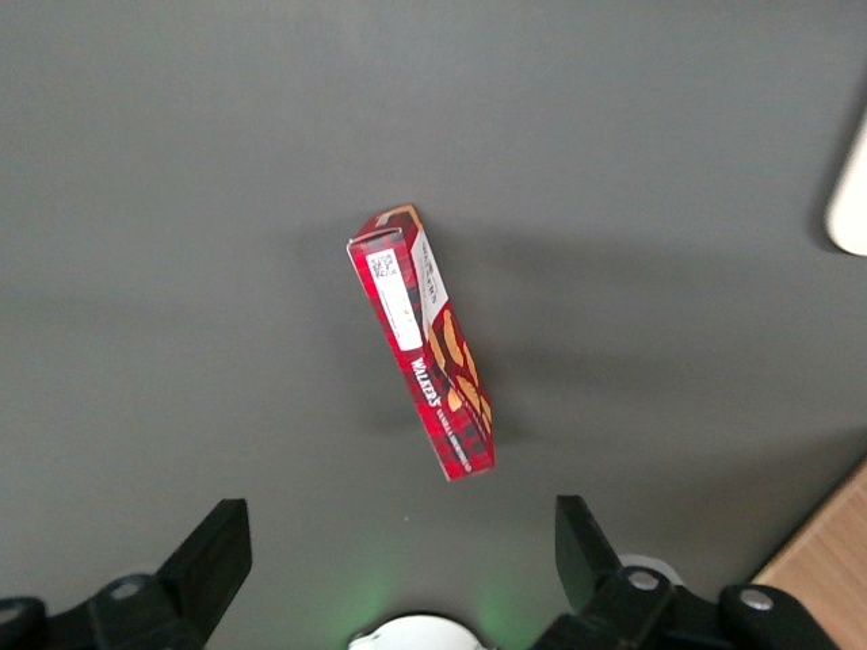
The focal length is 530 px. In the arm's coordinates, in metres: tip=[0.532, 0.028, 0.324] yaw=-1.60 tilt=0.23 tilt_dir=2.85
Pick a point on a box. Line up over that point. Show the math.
Box: pixel (389, 251)
Going straight down, the gripper lands at: (442, 253)
Gap right in the picture ≈ -0.034 m
Gap up in the picture ≈ 0.024 m
Picture right, in the arm's axes = (cos(yaw), sin(yaw)) = (cos(-1.60), sin(-1.60)) = (-0.029, -1.000)
Picture up, in the arm's axes = (-sin(yaw), cos(yaw)) = (1.000, -0.029)
Move = gap right × picture right + gap up × picture up = -0.034 × (-0.029, -1.000) + 0.024 × (1.000, -0.029) = (0.025, 0.033) m
Goal = tip + move = (0.532, 0.028) + (0.025, 0.033) = (0.557, 0.061) m
Length of the move = √(0.025² + 0.033²) = 0.041 m
Already lined up (within 0.02 m)? 0.041 ≥ 0.02, so no
